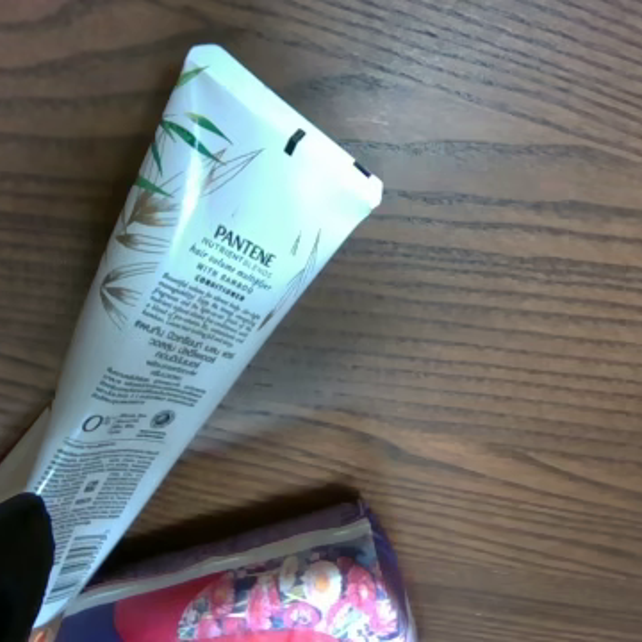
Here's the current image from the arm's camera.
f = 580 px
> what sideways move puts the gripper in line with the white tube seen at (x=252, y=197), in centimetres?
2.6 cm to the left, roughly.
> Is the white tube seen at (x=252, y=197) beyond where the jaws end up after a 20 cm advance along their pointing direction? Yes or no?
no
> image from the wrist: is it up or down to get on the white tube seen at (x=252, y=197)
That's a move up.
